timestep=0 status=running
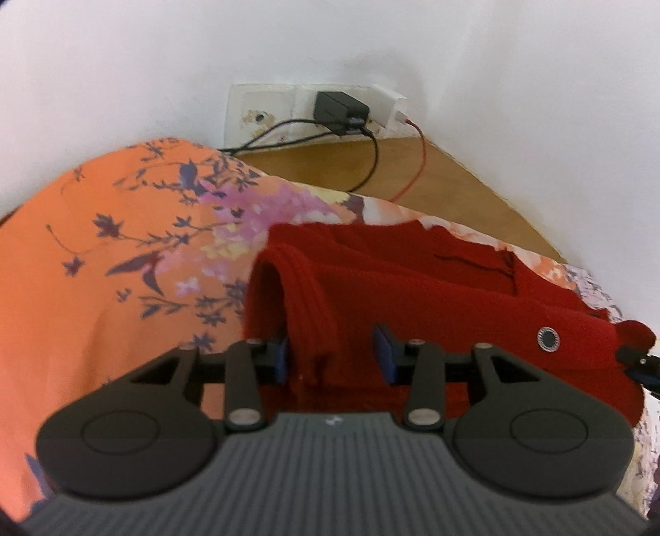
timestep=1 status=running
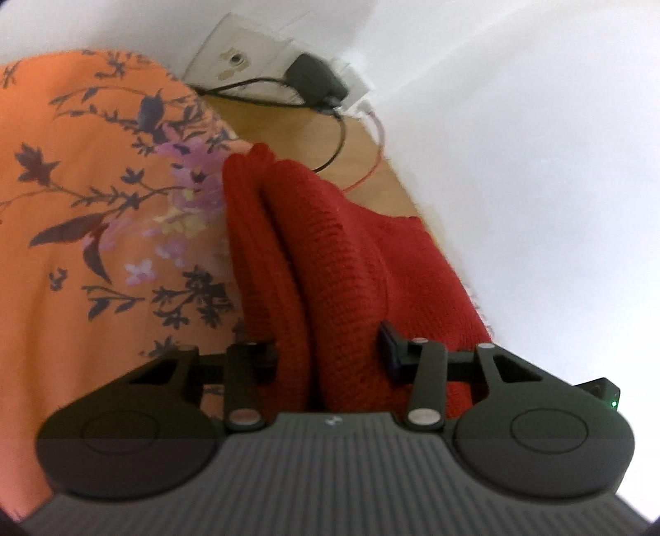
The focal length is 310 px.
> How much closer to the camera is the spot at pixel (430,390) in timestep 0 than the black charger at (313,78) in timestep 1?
23.4 centimeters
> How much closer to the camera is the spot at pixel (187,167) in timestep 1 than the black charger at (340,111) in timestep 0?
14.3 centimeters
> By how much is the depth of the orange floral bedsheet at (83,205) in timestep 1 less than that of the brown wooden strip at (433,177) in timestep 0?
34.8 centimeters
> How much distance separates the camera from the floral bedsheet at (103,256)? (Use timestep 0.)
20.4 centimeters
